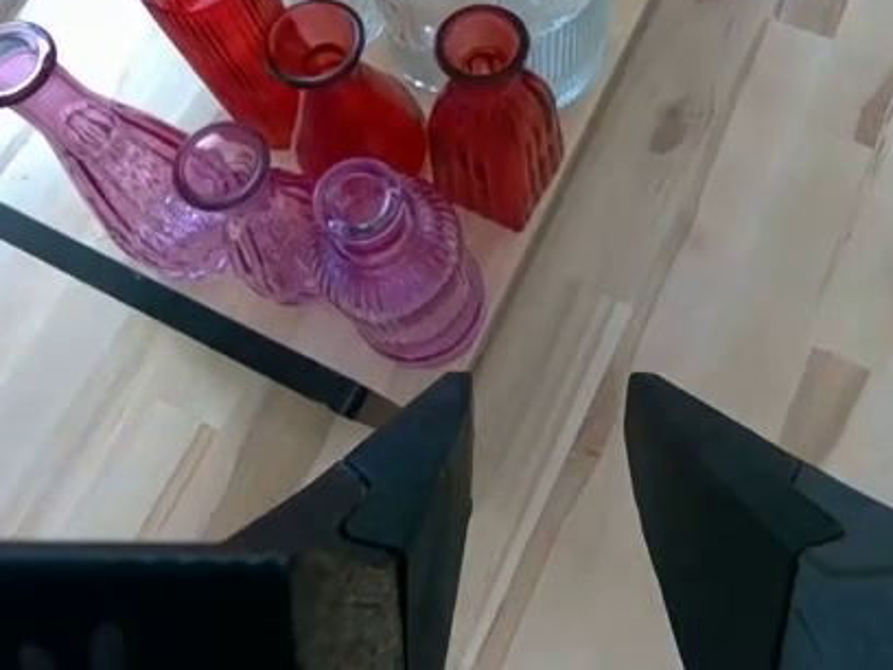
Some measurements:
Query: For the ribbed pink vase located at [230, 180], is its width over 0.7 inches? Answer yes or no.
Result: yes
